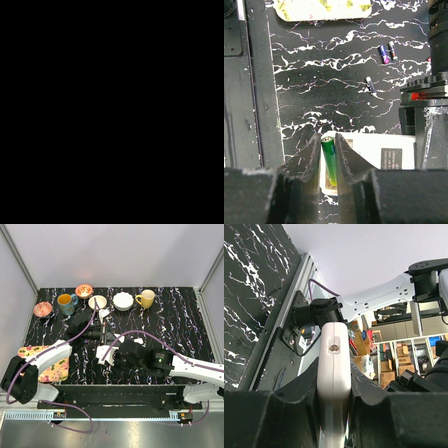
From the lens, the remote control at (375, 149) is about 14.8 centimeters away.
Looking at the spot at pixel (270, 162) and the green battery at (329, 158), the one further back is the spot at pixel (270, 162).
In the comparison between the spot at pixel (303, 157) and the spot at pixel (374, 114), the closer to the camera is the spot at pixel (303, 157).
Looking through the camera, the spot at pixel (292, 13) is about 37.5 centimeters away.
